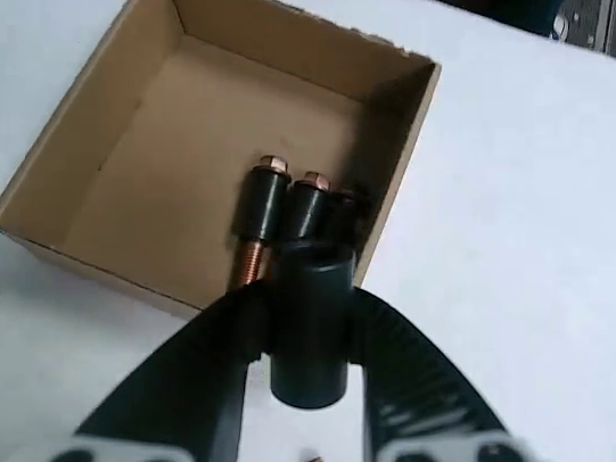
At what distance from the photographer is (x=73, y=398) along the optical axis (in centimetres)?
23.7

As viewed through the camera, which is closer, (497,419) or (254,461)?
(497,419)

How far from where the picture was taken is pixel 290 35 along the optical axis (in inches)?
10.82

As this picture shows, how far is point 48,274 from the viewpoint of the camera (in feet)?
0.84

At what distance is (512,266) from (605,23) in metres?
1.24

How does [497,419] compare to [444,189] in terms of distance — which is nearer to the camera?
[497,419]

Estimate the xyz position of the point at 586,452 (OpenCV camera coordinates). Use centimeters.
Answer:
(13.1, 10.4, 23.8)

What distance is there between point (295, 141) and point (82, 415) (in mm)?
170

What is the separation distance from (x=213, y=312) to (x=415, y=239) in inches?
6.57

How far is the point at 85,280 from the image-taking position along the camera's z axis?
25.6cm

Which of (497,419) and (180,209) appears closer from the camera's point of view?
(497,419)

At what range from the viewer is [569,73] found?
31.1cm

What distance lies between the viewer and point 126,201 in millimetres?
269

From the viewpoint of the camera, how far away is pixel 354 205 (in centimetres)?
25.6

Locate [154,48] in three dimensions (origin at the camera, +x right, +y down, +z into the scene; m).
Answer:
(-0.084, -0.101, 0.285)

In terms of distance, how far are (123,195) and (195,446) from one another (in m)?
0.21

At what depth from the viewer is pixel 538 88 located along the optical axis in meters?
0.31
